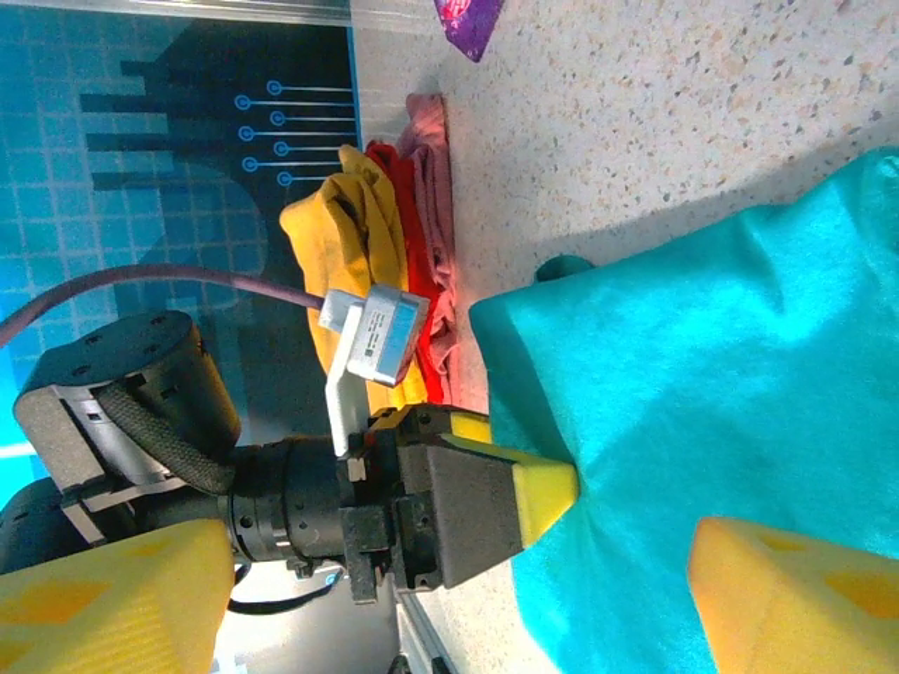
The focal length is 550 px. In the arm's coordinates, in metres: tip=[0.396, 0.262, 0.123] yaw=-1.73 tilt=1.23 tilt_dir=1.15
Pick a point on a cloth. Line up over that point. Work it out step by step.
Cloth: at (710, 372)
Going straight down, the gripper lands at: (864, 457)
Gap right in the image ~ -0.043 m
Gap up in the image ~ 0.010 m
Image right, in the arm's axes = (cos(yaw), sin(yaw)) = (cos(-1.73), sin(-1.73)) = (-0.159, -0.987)
Image up, in the arm's axes = (-sin(yaw), cos(yaw)) = (0.987, -0.159)
Move = gap right * image right + gap up * image up = -0.043 * (-0.159, -0.987) + 0.010 * (0.987, -0.159) = (0.017, 0.041) m
Target = tip + move = (0.396, 0.262) + (0.017, 0.041) = (0.413, 0.303) m
Distance to move = sqrt(0.017**2 + 0.041**2) = 0.044 m
Lined up to begin with (within 0.02 m)? 0.044 >= 0.02, so no
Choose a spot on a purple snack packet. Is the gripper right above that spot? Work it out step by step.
Purple snack packet: at (469, 38)
Going straight down, the gripper lands at: (864, 457)
Gap right in the image ~ -0.237 m
Gap up in the image ~ 0.157 m
Image right, in the arm's axes = (cos(yaw), sin(yaw)) = (cos(-1.73), sin(-1.73)) = (-0.159, -0.987)
Image up, in the arm's axes = (-sin(yaw), cos(yaw)) = (0.987, -0.159)
Move = gap right * image right + gap up * image up = -0.237 * (-0.159, -0.987) + 0.157 * (0.987, -0.159) = (0.193, 0.209) m
Target = tip + move = (0.396, 0.262) + (0.193, 0.209) = (0.589, 0.471) m
Distance to move = sqrt(0.193**2 + 0.209**2) = 0.284 m
Lined up (within 0.02 m)? 0.284 >= 0.02, so no
